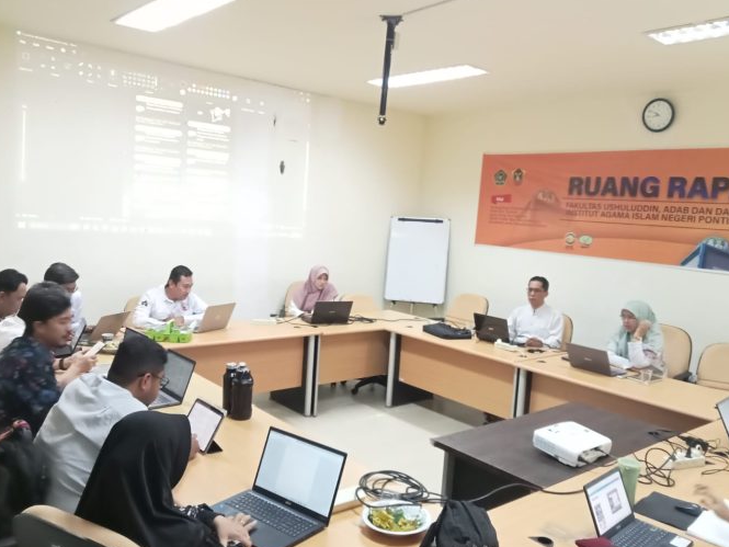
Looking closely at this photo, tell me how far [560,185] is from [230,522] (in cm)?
480

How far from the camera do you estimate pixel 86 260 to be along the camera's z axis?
4768mm

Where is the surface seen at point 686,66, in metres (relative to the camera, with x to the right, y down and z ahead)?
(2.33, -1.50, 4.10)

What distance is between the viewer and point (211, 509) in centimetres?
170

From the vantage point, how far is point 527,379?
3.99 m

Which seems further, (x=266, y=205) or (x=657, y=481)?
(x=266, y=205)

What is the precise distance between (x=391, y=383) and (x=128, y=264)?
2505mm

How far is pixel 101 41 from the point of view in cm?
449

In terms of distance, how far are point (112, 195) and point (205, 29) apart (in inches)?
68.2

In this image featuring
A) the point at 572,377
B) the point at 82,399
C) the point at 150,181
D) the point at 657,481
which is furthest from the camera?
the point at 150,181

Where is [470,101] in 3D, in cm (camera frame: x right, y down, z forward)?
(108, -175, 581)

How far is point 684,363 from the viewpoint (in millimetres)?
4244

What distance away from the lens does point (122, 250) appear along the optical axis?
4952 millimetres

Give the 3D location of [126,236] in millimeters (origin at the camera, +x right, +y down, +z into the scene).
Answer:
(-2051, -322, 4975)

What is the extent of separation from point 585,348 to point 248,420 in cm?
234

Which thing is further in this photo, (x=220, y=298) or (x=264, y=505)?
(x=220, y=298)

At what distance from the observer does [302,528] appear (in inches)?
65.8

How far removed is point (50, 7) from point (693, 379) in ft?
16.6

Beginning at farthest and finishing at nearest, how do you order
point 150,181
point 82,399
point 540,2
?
point 150,181
point 540,2
point 82,399

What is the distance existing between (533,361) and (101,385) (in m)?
3.07

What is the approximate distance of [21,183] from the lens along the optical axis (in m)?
4.45

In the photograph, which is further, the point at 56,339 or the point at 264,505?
the point at 56,339

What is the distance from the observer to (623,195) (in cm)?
507
